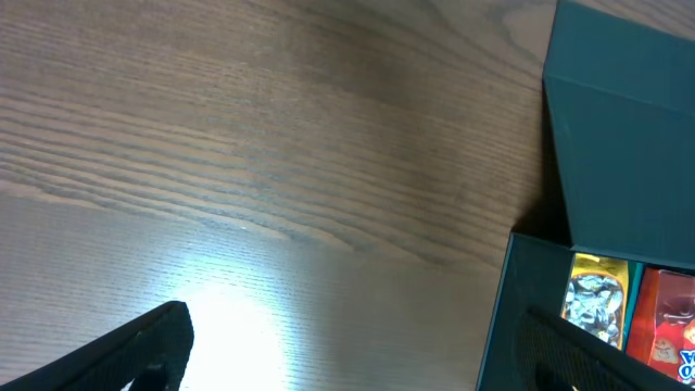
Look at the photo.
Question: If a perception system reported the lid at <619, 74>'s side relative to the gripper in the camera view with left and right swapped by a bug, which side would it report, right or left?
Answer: left

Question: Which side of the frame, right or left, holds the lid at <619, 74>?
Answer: right

